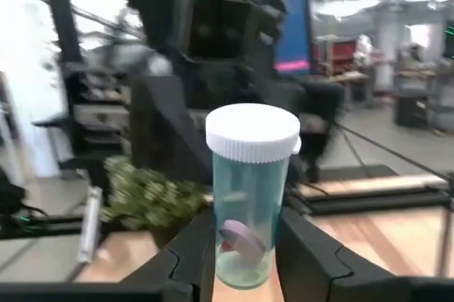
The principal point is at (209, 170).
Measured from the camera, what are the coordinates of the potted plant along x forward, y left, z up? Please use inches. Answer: (18.6, 3.5, -2.2)
